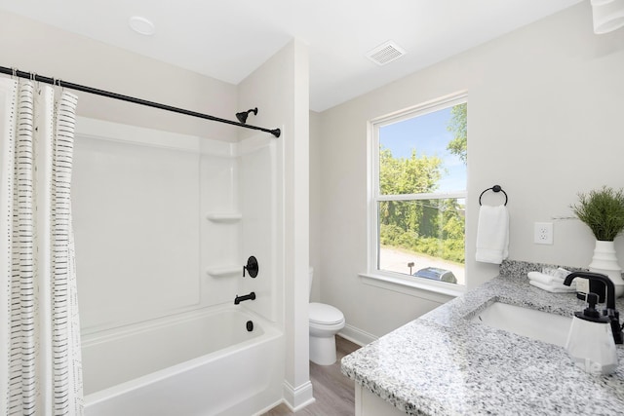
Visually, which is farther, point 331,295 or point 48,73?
point 331,295

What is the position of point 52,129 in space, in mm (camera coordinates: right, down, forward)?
(-985, -299, 1028)

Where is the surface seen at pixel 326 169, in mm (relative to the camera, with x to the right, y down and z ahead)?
(157, -434, 3020)

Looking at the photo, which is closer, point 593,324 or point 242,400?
point 593,324

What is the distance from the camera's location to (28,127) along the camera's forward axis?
0.97 m

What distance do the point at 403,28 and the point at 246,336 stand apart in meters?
2.42

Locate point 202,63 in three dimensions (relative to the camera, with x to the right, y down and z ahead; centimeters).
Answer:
(-86, -113, 213)

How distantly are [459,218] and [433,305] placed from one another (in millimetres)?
699

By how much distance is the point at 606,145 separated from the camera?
142 centimetres

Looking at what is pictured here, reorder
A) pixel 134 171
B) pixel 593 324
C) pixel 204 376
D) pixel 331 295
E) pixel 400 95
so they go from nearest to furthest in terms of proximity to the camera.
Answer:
pixel 593 324, pixel 204 376, pixel 134 171, pixel 400 95, pixel 331 295

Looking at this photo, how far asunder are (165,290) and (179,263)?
218mm

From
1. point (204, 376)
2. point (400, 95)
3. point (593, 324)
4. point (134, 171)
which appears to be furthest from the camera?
point (400, 95)

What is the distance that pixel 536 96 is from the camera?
162 centimetres

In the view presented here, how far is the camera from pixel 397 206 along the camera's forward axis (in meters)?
2.49

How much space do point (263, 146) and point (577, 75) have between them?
75.5 inches

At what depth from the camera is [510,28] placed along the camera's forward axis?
1705 millimetres

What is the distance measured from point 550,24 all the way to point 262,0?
5.48ft

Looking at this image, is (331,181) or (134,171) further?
(331,181)

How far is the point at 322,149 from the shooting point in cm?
308

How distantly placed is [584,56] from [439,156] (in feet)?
3.13

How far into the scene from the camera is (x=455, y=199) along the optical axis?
6.88ft

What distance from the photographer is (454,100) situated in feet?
6.83

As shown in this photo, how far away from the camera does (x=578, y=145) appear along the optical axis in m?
1.49
